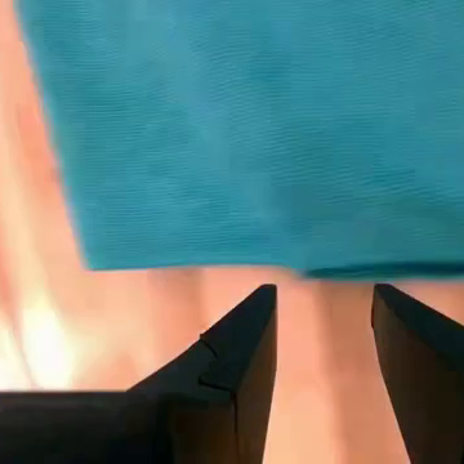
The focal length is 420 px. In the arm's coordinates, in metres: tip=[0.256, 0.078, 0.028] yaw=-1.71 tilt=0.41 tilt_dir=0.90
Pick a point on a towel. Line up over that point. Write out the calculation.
Towel: pixel (369, 129)
Spot straight below the gripper: (354, 274)
Offset right in the picture ≈ 0.003 m
Offset up in the picture ≈ 0.048 m
Picture right, in the arm's axes = (cos(yaw), sin(yaw)) = (cos(-1.71), sin(-1.71)) = (-0.139, -0.990)
Picture up, in the arm's axes = (-sin(yaw), cos(yaw)) = (0.990, -0.139)
Move = offset right × picture right + offset up × picture up = 0.003 × (-0.139, -0.990) + 0.048 × (0.990, -0.139) = (0.047, -0.010) m
Goal = tip + move = (0.256, 0.078) + (0.047, -0.010) = (0.303, 0.068) m
Distance to move = √(0.047² + (-0.010)²) = 0.048 m
Lined up before moving (within 0.02 m)? 0.048 ≥ 0.02, so no
